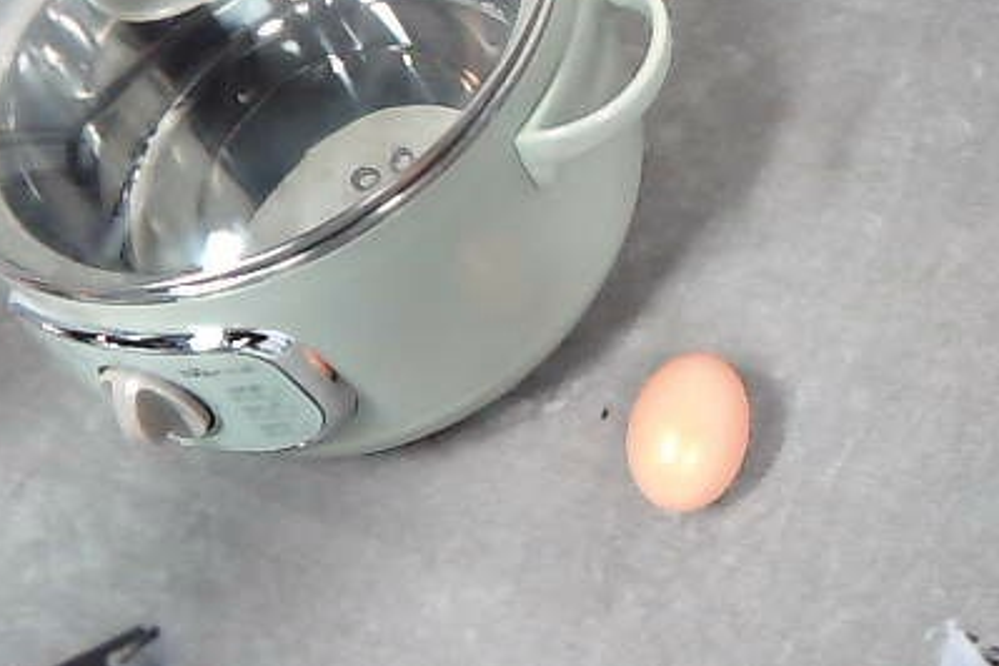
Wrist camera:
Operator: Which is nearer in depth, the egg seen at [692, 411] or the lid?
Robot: Of the two, the egg seen at [692, 411] and the lid, the one nearest the camera is the egg.
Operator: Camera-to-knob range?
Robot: The distance between the camera and the knob comes out to 39.0cm.
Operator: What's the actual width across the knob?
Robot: Edge to edge, the knob spans 3.2cm.
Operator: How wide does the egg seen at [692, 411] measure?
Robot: The true width of the egg seen at [692, 411] is 4.2cm.
